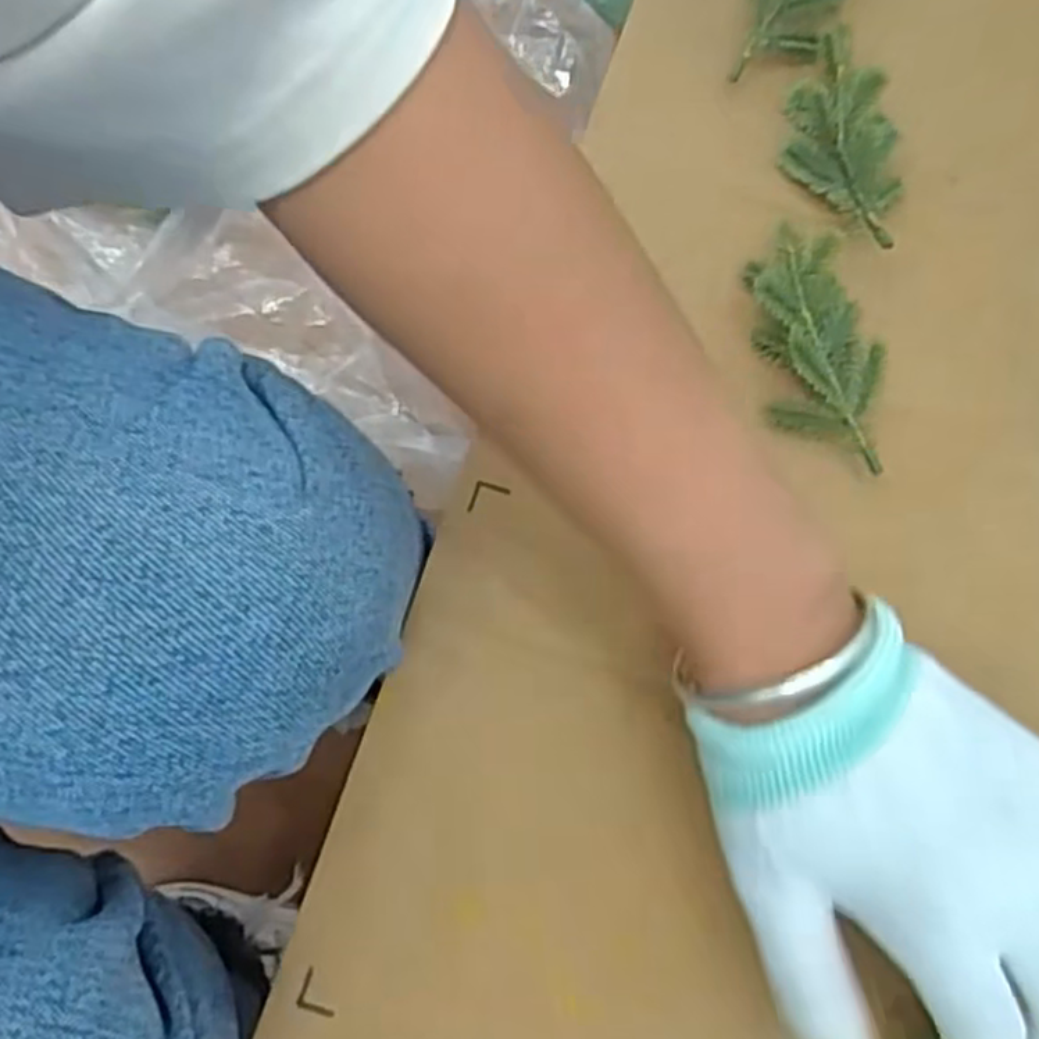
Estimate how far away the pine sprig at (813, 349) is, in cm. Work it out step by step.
Edges: (824, 234), (874, 474)
Physical size ≈ 8.9 cm
Size in pixels = √((874 - 824)² + (474 - 234)²) = 245 px
Focal length ≈ 950 px
Distance = focal length · physical size / size in pixels = 950 · 8.9 / 245 = 34.5 cm
